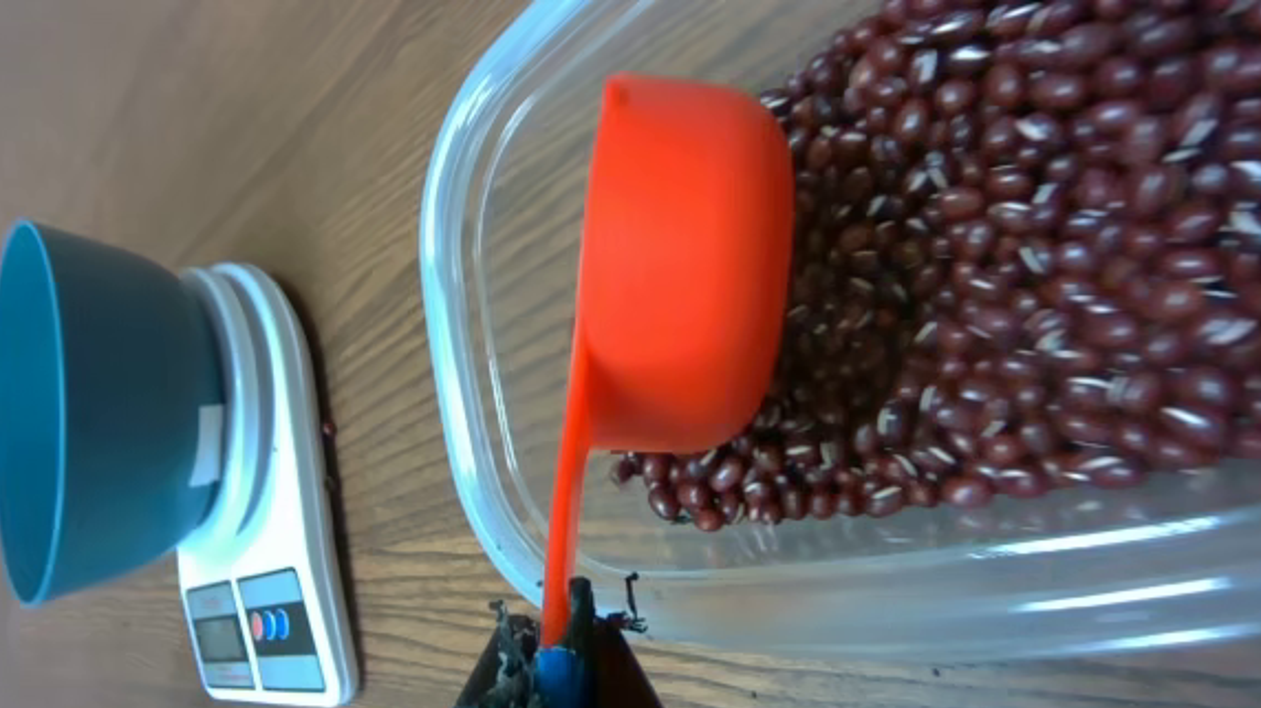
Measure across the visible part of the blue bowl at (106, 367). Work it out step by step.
Actual span ≈ 13.8 cm
Edge pixels: (97, 582), (112, 247)
Span in the image = √((112 − 97)² + (582 − 247)²) = 335 px
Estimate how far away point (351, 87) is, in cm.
32.3
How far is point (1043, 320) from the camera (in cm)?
11.4
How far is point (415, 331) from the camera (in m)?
0.286
